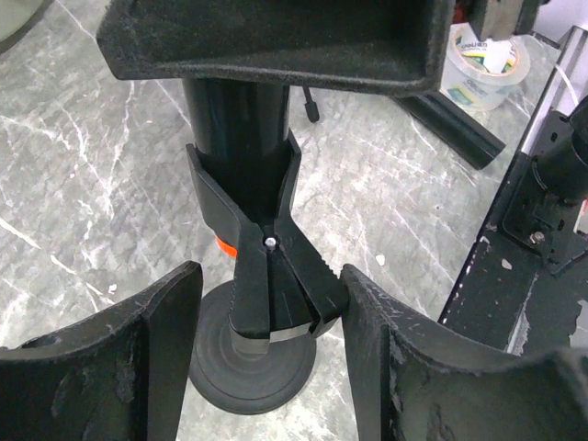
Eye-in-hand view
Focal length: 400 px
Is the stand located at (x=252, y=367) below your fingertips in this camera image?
Yes.

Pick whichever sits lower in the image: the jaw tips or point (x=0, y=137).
The jaw tips.

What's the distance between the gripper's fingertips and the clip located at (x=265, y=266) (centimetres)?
Around 2.4 cm.

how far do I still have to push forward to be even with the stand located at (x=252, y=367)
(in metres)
Around 0.031 m.

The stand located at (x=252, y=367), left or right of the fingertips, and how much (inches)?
Left by 0.9 in.

